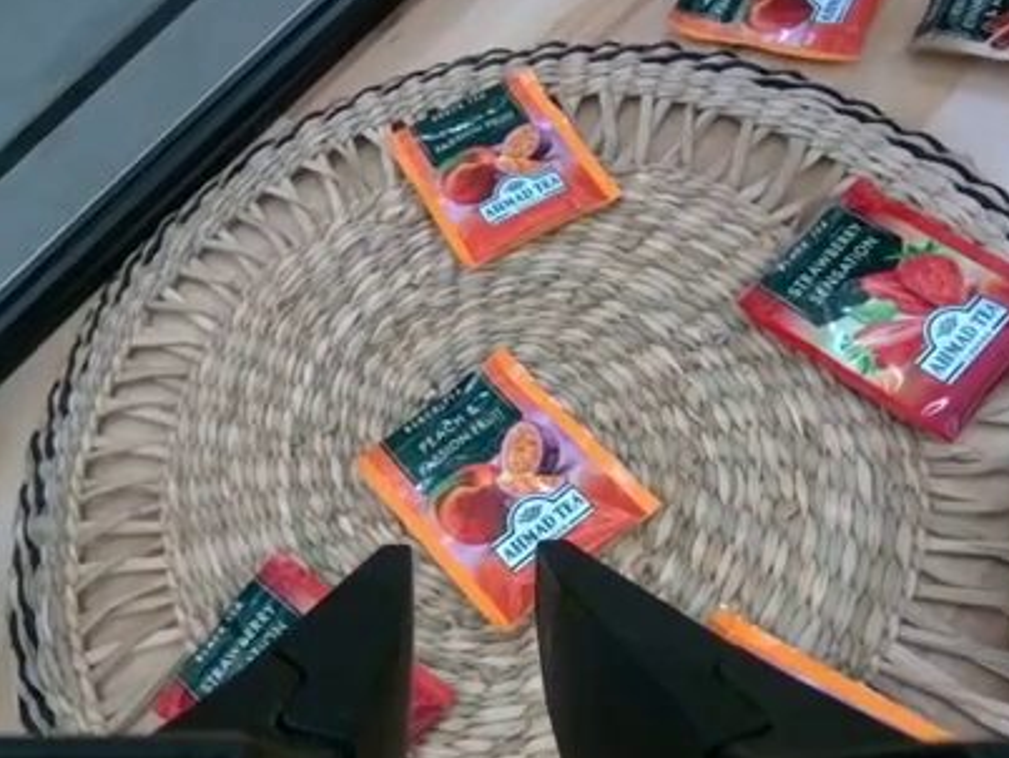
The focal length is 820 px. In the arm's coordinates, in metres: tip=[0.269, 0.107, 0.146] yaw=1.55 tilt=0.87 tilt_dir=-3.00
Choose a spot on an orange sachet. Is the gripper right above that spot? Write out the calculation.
Orange sachet: pixel (505, 485)
Going straight down, the gripper lands at: (536, 745)
Error right in the image ~ -0.004 m
Error up in the image ~ 0.076 m
Image right, in the arm's axes = (cos(yaw), sin(yaw)) = (cos(1.55), sin(1.55)) = (0.021, 1.000)
Image up, in the arm's axes = (-sin(yaw), cos(yaw)) = (-1.000, 0.021)
Move = error right * image right + error up * image up = -0.004 * (0.021, 1.000) + 0.076 * (-1.000, 0.021) = (-0.076, -0.002) m
Goal = tip + move = (0.269, 0.107) + (-0.076, -0.002) = (0.193, 0.105) m
Length of the move = sqrt((-0.076)**2 + (-0.002)**2) = 0.076 m
Lined up (within 0.02 m)? 0.076 >= 0.02, so no
